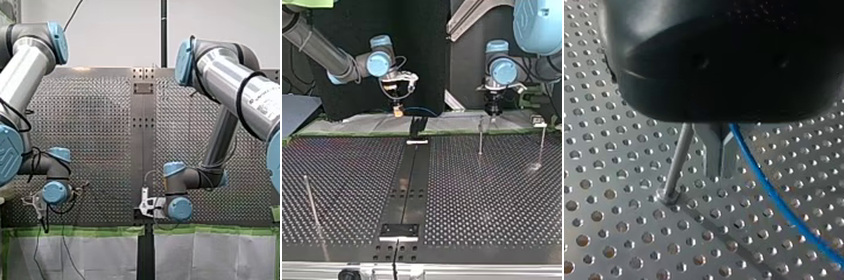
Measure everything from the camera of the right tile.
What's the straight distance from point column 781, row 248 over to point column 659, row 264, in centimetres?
~9.6 cm.

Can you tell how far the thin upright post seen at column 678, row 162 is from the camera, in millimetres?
~247 mm.

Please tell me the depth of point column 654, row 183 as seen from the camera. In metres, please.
~0.289 m.

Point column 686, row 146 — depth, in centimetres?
~23.4 cm.

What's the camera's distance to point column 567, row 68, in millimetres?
~339 mm.

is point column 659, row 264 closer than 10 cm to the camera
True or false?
False.

